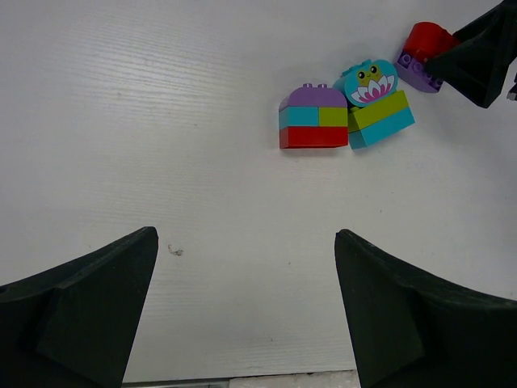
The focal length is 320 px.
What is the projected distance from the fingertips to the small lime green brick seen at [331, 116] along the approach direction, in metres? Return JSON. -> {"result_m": 0.177}
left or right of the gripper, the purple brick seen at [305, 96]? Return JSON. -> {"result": "right"}
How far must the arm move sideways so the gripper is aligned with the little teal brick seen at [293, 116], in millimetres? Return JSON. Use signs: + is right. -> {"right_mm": 41}
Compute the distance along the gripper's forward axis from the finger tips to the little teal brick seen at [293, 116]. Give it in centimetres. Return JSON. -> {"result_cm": 17.0}
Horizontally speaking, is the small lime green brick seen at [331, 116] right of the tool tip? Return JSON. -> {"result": true}
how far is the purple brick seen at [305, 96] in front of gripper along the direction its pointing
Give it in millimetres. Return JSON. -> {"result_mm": 187}
